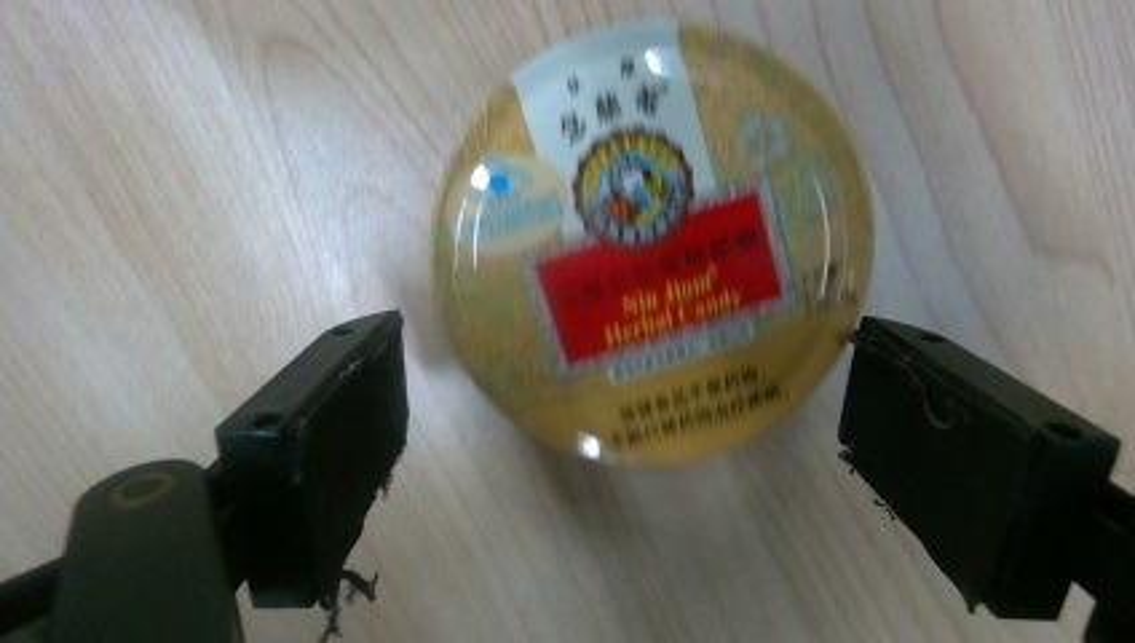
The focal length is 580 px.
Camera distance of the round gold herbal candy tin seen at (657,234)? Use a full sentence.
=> The camera sees the round gold herbal candy tin seen at (657,234) at a depth of 9.1 centimeters.
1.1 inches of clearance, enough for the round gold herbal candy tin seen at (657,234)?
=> no
